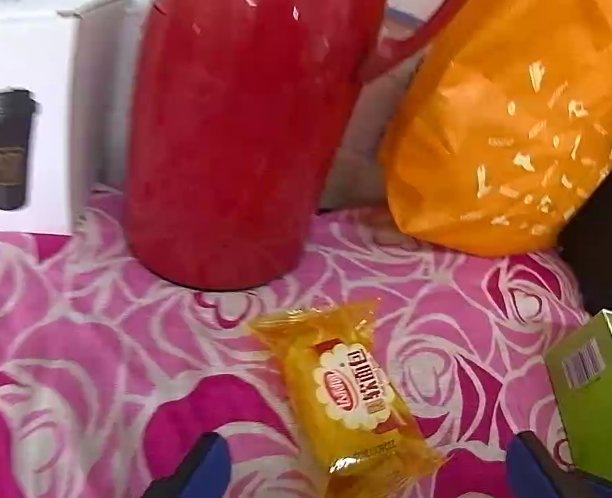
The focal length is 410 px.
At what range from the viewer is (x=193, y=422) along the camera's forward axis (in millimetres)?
178

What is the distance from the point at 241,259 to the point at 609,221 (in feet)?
1.140

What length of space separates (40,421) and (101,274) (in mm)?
96

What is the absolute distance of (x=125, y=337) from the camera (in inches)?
7.86

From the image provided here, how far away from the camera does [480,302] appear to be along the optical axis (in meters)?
0.295

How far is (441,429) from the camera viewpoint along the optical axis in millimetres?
214

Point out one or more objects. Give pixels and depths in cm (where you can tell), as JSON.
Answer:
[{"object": "box", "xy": [606, 408], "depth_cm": 20.4}, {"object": "jug", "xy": [247, 76], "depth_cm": 18.3}, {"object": "pink cloth", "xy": [1, 363]}]

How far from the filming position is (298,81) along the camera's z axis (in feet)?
0.628

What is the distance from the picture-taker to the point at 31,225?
0.764 feet

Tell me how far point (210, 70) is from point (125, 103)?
5.81 inches

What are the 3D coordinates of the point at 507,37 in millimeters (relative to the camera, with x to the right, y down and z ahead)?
(100, -120, 182)

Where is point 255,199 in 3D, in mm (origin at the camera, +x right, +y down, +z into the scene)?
(-28, -28, 228)

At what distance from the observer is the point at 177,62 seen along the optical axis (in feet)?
0.578

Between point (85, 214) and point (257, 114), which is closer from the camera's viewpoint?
point (257, 114)

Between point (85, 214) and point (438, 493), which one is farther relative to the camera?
point (85, 214)

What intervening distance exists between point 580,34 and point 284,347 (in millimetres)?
255

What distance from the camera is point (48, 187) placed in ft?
0.728

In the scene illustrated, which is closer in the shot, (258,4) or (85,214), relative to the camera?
(258,4)
